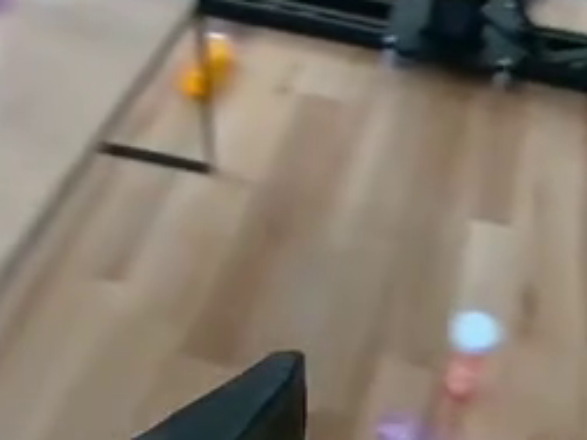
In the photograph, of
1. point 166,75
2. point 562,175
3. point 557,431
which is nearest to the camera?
point 557,431

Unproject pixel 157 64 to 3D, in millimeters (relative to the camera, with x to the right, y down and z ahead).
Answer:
(-77, -90, 461)

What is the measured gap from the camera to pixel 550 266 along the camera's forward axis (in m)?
0.543

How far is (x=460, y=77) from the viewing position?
0.709 m

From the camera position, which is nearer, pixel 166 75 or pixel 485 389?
pixel 485 389

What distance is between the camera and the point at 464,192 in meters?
0.597

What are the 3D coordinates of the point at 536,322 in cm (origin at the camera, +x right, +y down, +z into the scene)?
(17.0, 7.2, 50.6)

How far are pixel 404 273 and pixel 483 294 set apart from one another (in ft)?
0.193

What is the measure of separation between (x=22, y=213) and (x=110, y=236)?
0.194 metres

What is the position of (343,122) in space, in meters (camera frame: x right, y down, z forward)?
(0.045, -0.084, 0.656)

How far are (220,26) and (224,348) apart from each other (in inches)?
14.72

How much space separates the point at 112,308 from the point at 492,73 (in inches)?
15.98

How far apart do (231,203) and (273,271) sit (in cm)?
7.4

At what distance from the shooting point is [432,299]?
522mm

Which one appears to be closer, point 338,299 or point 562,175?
point 338,299

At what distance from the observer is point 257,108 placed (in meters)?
0.666

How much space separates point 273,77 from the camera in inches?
27.54

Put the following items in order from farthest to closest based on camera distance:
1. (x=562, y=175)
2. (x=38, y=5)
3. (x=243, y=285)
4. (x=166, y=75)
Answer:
(x=166, y=75)
(x=562, y=175)
(x=243, y=285)
(x=38, y=5)

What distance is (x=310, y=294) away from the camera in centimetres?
52.5

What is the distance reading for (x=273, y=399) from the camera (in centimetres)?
8.7

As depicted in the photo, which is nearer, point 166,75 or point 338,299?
point 338,299

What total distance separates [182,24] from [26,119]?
12.3 cm

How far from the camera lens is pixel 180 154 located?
2.043 feet
